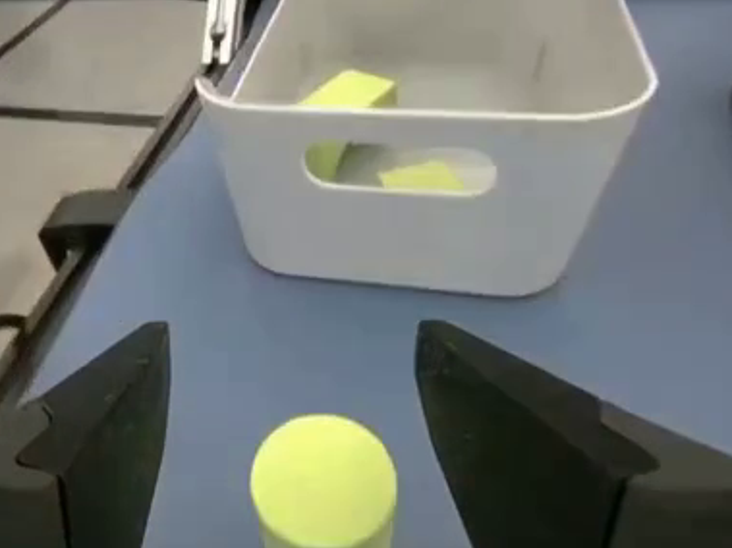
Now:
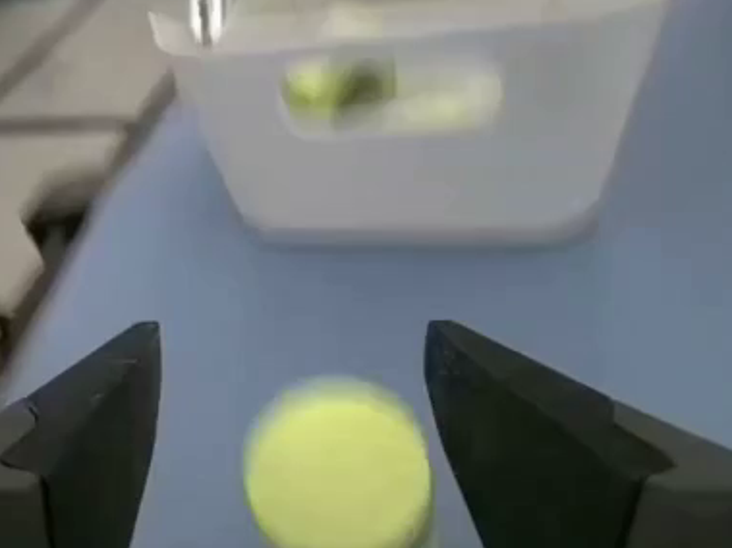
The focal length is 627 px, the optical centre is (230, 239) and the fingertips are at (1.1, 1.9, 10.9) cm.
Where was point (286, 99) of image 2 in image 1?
[305, 154]
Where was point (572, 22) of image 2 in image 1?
[558, 125]
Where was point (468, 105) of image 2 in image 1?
[465, 182]
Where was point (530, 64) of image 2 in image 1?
[521, 155]
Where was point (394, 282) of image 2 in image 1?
[384, 324]
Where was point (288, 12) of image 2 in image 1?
[298, 55]
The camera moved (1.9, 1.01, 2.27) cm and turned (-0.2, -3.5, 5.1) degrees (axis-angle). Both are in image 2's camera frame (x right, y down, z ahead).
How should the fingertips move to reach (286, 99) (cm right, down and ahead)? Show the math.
Match in image 1: (305, 154)
Lens distortion: small
Without the rotation = (305, 154) rotated by (0.2, 3.5, -5.1) degrees = (336, 143)
Parallax in x = 336 − 286 = 50 px
Pixels from centre = 336 − 230 = 106 px
Depth = (focal length × move right − pixels from centre × move ahead) ÷ parallax = (627 × 1.9 − 106 × 2.27) ÷ 50 = (1191.3 − 240.62) ÷ 50 = 950.68 ÷ 50 = 19.0 cm
Right of the camera = (x − centre x) × depth ÷ focal length = (286 − 230) × 19.0 ÷ 627 = 1.7 cm
Down from the camera = (y − centre y) × depth ÷ focal length = (99 − 239) × 19.0 ÷ 627 = -4.2 cm
From the fingertips = (right, down, depth) − fingertips = (1.7, -4.2, 19.0) − (1.1, 1.9, 10.9) = (0.6, -6.1, 8.1) cm
Between the fingers? no
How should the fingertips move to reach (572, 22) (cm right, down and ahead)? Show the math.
Match in image 1: (558, 125)
Lens distortion: small
Without the rotation = (558, 125) rotated by (0.2, 3.5, -5.1) degrees = (597, 87)
Parallax in y = 87 − 22 = 65 px
Pixels from centre = 87 − 239 = -152 px
Depth = (focal length × move down − pixels from centre × move ahead) ÷ parallax = (627 × 1.01 − (-152) × 2.27) ÷ 65 = (633.27 − (-345.04)) ÷ 65 = 978.31 ÷ 65 = 15.1 cm
Right of the camera ≈ 8.4 cm
Down from the camera ≈ -5.3 cm
From the fingertips = (right, down, depth) − fingertips = (8.4, -5.3, 15.1) − (1.1, 1.9, 10.9) = (7.3, -7.2, 4.2) cm
Between the fingers? no
